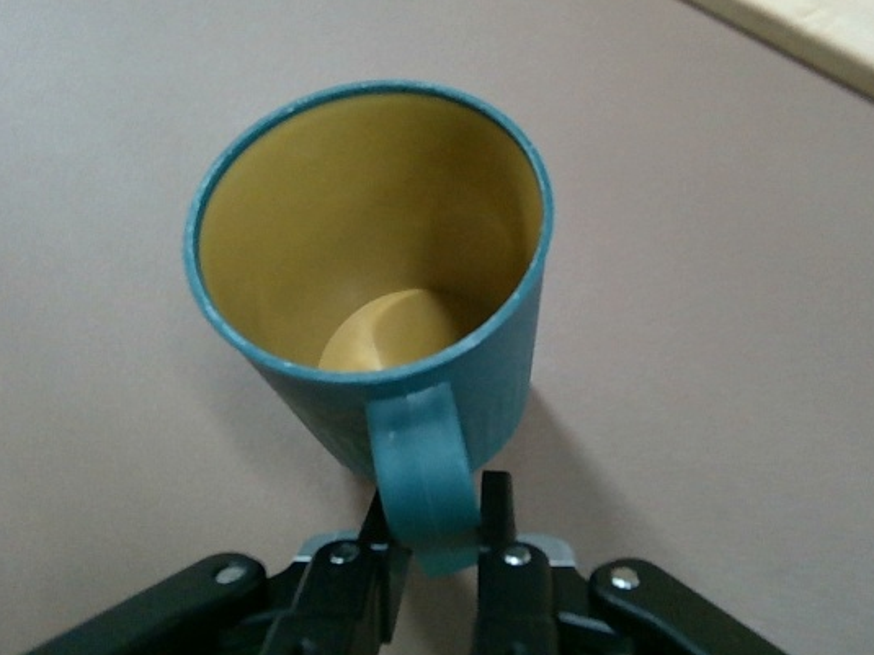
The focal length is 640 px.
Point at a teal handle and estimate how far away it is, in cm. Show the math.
Pixel: (422, 466)
Endpoints: (380, 495), (473, 471)
Span in the image = √((473 - 380)² + (495 - 471)²) = 96 px
Real span ≈ 1.8 cm
Distance from the camera = focal length · real span / span in the image = 640 · 1.8 / 96 = 12.0 cm
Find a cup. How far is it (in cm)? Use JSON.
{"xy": [366, 237], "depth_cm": 20.0}
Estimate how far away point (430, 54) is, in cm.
33.9
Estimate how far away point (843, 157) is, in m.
0.279
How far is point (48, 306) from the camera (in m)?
0.281
